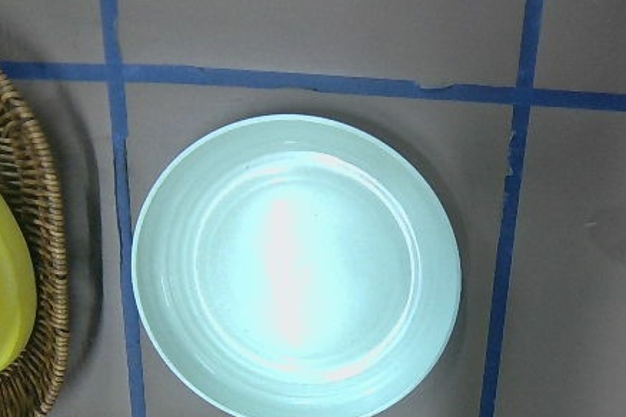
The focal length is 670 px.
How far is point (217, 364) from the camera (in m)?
0.430
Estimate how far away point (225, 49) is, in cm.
38.1
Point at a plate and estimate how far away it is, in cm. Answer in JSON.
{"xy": [297, 273], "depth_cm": 41.7}
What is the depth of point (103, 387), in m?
0.451
